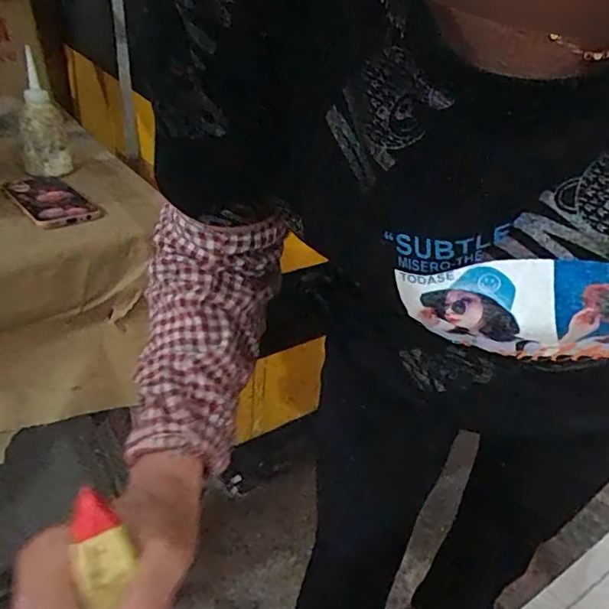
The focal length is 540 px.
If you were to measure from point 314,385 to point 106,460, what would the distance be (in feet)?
1.66

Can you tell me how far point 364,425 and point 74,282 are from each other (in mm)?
712

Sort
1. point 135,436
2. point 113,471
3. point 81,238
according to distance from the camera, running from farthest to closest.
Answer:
point 113,471, point 81,238, point 135,436

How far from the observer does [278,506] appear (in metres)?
1.22

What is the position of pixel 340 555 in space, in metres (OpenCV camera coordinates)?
(0.067, 0.473, 1.010)

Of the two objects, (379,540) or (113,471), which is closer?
(379,540)

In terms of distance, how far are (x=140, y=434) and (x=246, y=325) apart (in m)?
0.12

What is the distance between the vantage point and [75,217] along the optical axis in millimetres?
630

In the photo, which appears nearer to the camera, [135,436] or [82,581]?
[82,581]

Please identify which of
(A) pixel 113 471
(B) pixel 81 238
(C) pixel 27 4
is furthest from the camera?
(A) pixel 113 471

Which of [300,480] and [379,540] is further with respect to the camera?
[300,480]

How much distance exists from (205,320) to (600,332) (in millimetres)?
247

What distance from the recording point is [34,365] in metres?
0.60

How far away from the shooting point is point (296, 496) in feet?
4.06

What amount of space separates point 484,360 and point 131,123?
0.98 metres

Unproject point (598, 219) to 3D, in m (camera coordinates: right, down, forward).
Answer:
(0.117, -0.034, 0.214)

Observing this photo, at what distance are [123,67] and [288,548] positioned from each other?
105.9cm

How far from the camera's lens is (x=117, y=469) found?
1224 millimetres

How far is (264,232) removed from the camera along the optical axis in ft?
1.31

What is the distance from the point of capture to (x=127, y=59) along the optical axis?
3.614 ft

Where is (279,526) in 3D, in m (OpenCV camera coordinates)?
(-0.055, 0.491, 1.185)

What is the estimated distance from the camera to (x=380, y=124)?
218mm

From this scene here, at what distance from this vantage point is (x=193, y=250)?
39.4cm
